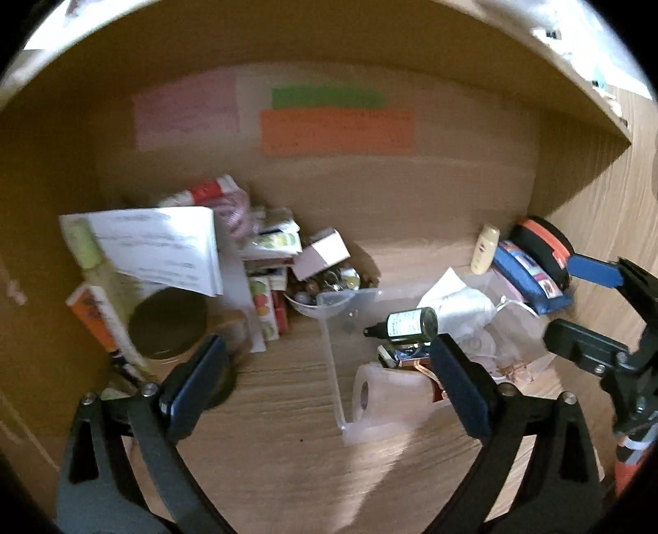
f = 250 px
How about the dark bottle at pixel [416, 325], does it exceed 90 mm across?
No.
